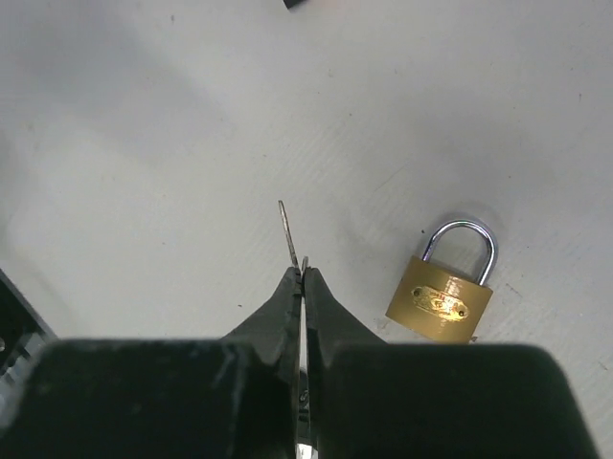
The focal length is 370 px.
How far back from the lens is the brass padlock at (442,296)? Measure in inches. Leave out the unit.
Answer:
8.1
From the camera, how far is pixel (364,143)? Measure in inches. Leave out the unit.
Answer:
9.2
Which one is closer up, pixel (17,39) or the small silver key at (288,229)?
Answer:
small silver key at (288,229)
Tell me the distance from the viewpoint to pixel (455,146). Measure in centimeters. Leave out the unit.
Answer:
21.7
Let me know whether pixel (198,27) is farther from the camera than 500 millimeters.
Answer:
No.
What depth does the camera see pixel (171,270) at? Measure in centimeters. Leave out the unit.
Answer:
28.0
